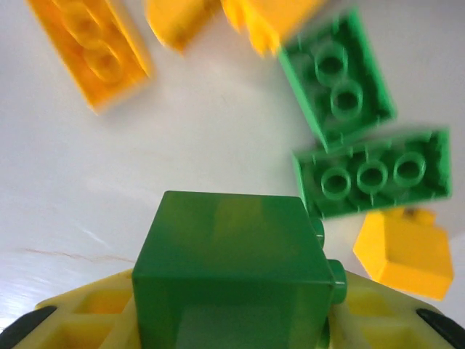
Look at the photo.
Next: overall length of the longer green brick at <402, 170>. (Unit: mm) 64 millimeters
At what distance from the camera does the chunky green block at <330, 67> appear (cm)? 11.8 centimeters
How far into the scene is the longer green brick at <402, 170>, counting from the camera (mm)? 128 millimeters
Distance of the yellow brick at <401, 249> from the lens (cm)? 12.9 centimeters
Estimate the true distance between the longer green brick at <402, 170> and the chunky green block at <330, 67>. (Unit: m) 0.057 meters
